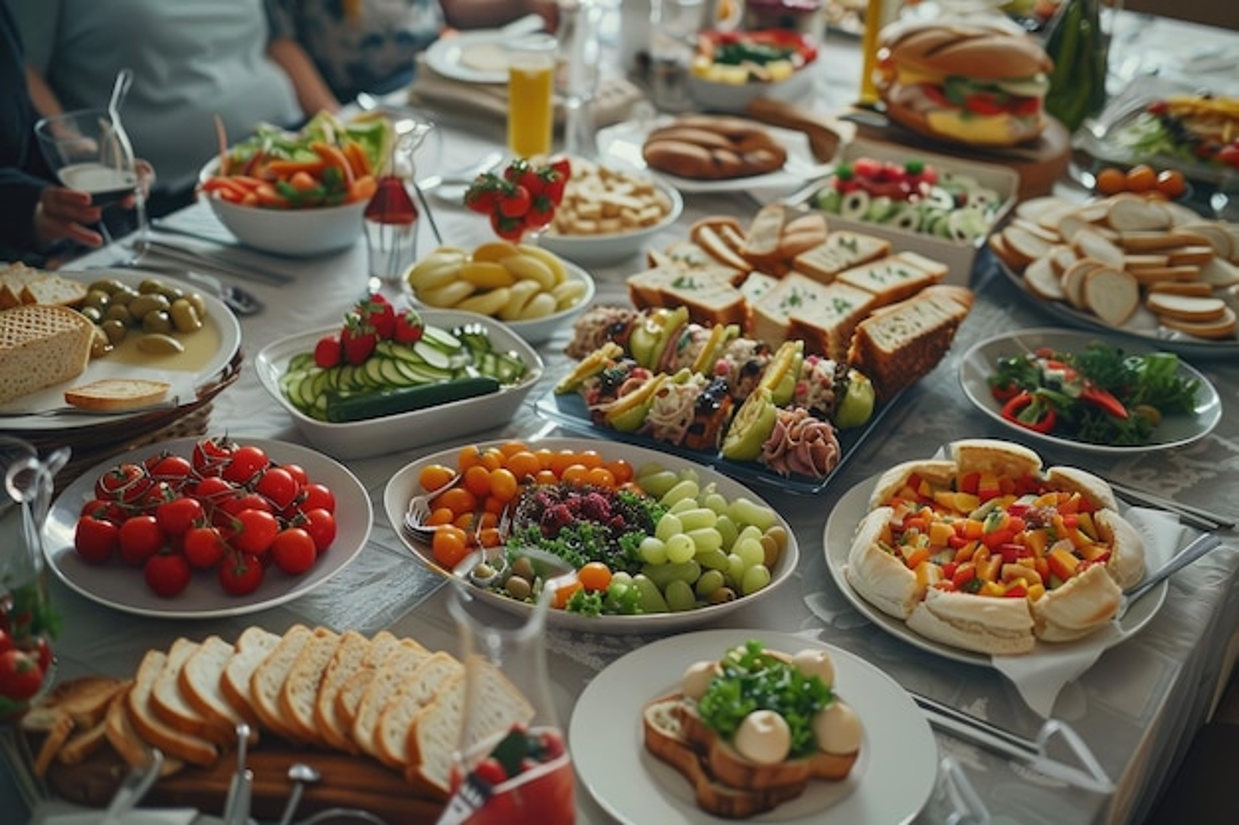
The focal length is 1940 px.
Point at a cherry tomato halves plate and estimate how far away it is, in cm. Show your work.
Pixel: (206, 584)
Edge pixels: (48, 560), (369, 521)
Apparent span = sqrt((369 - 48)**2 + (560 - 521)**2) = 323 px
Physical span ~ 24.2 cm
Depth = focal length * physical span / apparent span = 1940 * 24.2 / 323 = 145.3 cm
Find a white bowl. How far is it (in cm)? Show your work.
Pixel: (410, 420)
Edge pixels: (272, 396), (537, 382)
Apparent span = sqrt((537 - 272)**2 + (396 - 382)**2) = 265 px
Physical span ~ 22.7 cm
Depth = focal length * physical span / apparent span = 1940 * 22.7 / 265 = 166.2 cm
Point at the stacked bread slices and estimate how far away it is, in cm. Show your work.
Pixel: (276, 705)
Edge pixels: (22, 721), (525, 701)
Apparent span = sqrt((525 - 22)**2 + (721 - 701)**2) = 503 px
Physical span ~ 33.7 cm
Depth = focal length * physical span / apparent span = 1940 * 33.7 / 503 = 130.0 cm
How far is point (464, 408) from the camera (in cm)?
166.5
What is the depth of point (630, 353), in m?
1.760
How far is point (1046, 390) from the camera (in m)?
1.763
